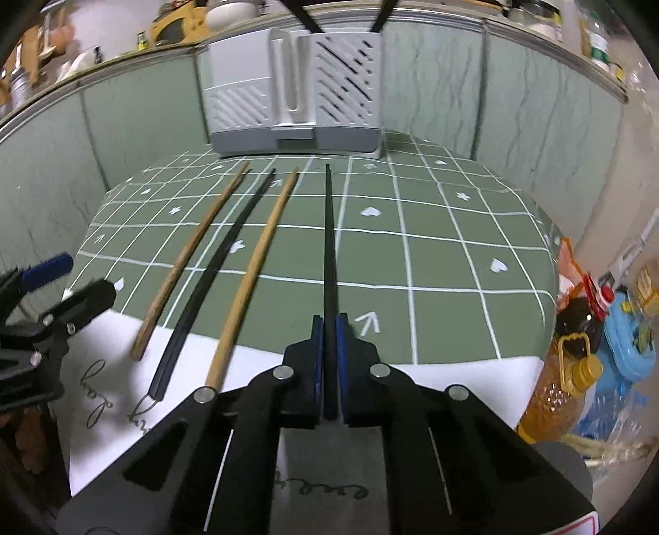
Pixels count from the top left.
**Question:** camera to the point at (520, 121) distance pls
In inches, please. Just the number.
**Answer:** 15.2

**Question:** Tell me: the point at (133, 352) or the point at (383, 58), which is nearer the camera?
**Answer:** point at (133, 352)

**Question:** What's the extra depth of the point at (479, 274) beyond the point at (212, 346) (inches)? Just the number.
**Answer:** 1.2

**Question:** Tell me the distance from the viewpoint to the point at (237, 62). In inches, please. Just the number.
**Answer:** 9.6

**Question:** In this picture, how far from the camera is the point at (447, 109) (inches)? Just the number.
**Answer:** 18.6

